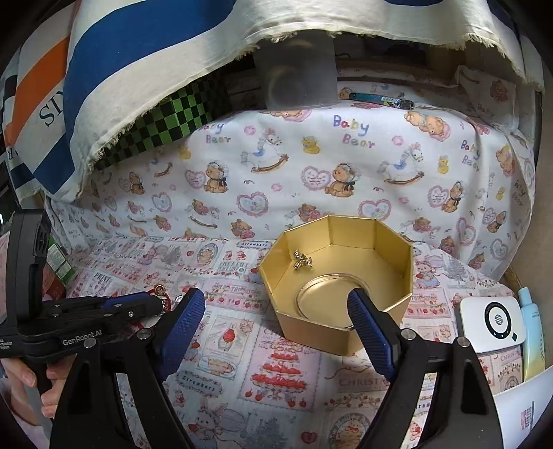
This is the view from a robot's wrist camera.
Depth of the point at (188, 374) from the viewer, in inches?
5.2 inches

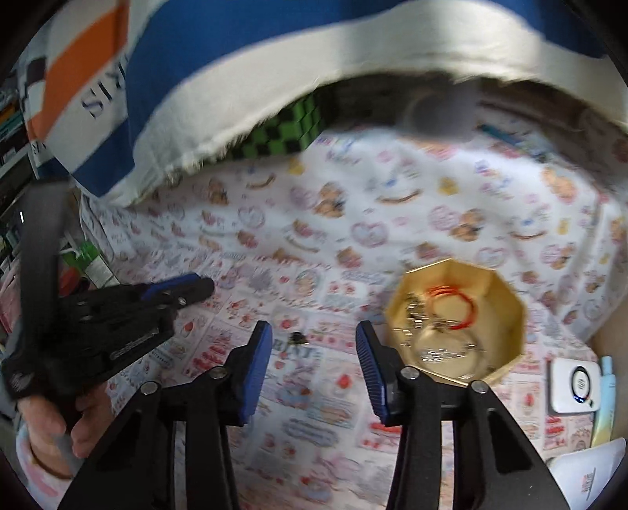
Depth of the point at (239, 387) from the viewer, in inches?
2.8 inches

